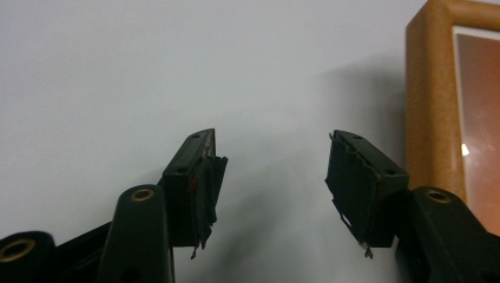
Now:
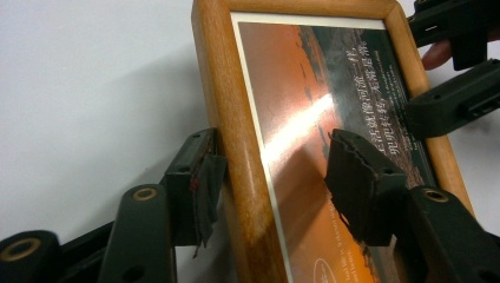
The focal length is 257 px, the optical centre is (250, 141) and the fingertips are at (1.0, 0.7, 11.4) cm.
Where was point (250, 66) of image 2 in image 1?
[464, 74]
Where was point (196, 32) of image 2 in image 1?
[411, 38]
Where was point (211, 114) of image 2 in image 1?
[413, 113]
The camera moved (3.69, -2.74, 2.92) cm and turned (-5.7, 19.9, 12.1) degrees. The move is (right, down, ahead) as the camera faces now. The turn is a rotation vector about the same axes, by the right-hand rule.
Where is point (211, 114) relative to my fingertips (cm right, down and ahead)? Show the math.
In image 1: (413, 113)
Lens distortion: small
Corrected for the turn = (413, 113) rotated by (5.7, -19.9, -12.1) degrees = (299, 71)
Shift in x = 299 - 211 = 88 px
Pixels from centre = 299 - 250 = 49 px
Depth = (focal length × move right - pixels from centre × move ahead) / shift = (257 × 3.69 - 49 × 2.92) / 88 = (948.33 - 143.08) / 88 = 805.25 / 88 = 9.2 cm
Right of the camera = (x - centre x) × depth / focal length = (211 - 250) × 9.2 / 257 = -1.4 cm
Down from the camera = (y - centre y) × depth / focal length = (114 - 141) × 9.2 / 257 = -1.0 cm
From the fingertips = (right, down, depth) - fingertips = (-1.4, -1.0, 9.2) - (1.0, 0.7, 11.4) = (-2.4, -1.7, -2.2) cm
Between the fingers? no
